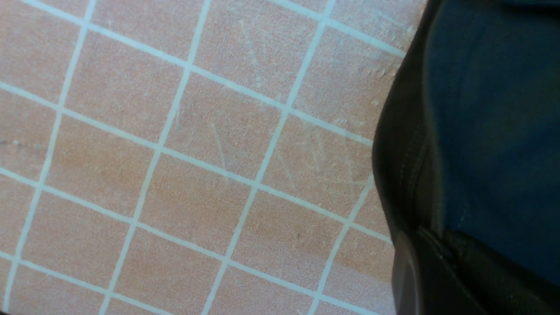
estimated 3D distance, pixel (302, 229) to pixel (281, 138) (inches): 2
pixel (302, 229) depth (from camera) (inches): 8
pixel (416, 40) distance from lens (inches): 7
